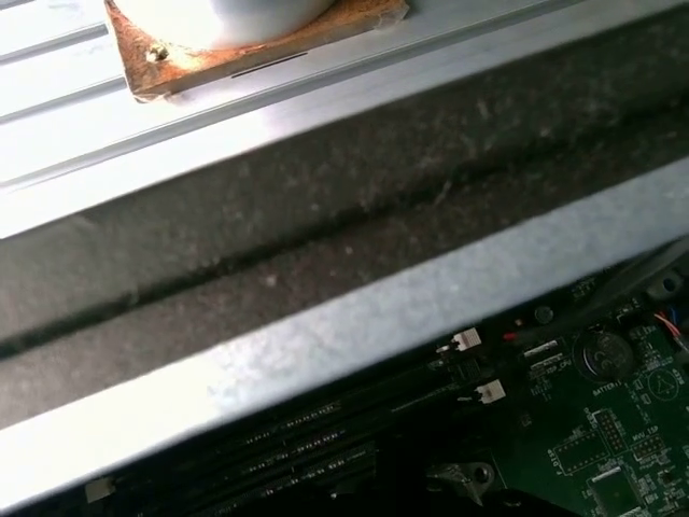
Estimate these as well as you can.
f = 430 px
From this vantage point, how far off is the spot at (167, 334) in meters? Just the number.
0.030

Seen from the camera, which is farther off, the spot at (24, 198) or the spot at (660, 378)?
spot at (24, 198)

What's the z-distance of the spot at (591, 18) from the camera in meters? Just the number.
0.244

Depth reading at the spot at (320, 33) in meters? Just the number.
0.232

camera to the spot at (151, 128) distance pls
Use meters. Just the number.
0.226

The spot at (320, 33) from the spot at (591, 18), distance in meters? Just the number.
0.158

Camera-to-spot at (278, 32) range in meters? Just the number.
0.228

